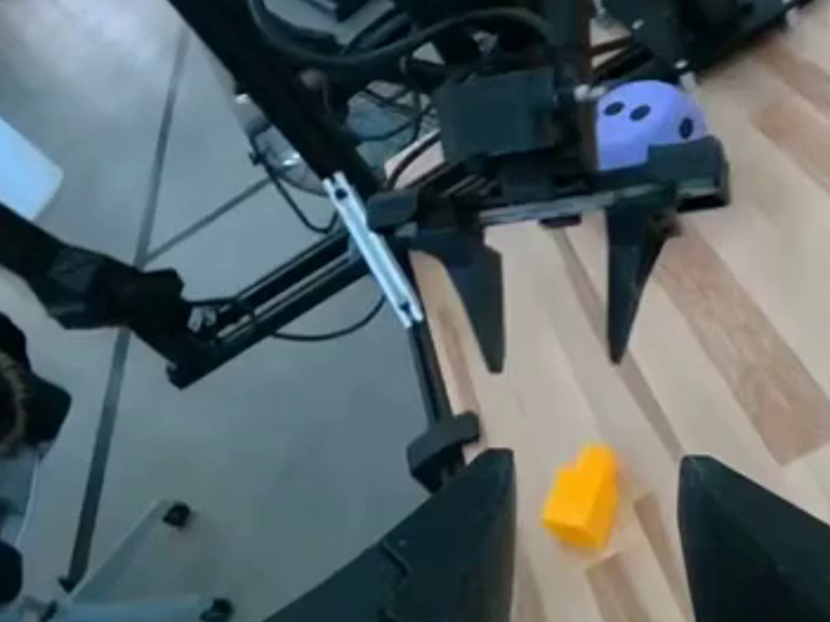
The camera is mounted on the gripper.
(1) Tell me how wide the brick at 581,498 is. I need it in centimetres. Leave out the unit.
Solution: 4.2
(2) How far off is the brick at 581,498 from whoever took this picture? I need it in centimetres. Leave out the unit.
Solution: 45.6
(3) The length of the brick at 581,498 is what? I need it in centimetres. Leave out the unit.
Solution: 6.5
